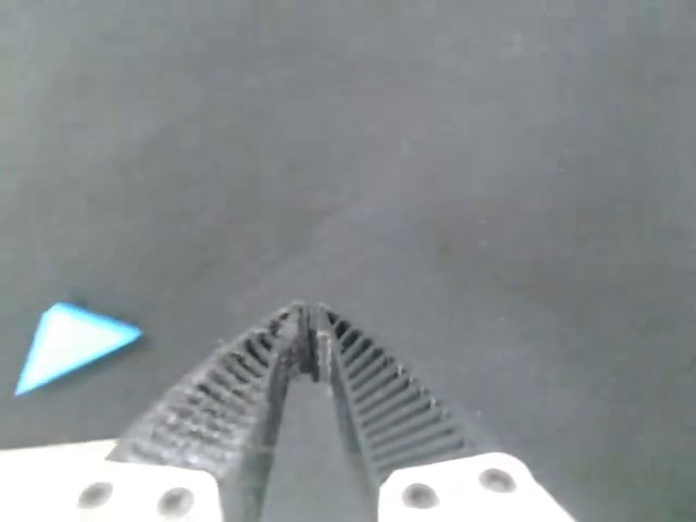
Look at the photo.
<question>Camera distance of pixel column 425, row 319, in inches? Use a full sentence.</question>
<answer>From the viewpoint of this photo, pixel column 425, row 319 is 7.7 in away.</answer>
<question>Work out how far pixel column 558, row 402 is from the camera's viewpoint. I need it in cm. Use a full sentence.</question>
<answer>Pixel column 558, row 402 appears at a camera distance of 19.5 cm.</answer>
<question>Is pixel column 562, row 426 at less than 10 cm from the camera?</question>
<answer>no</answer>
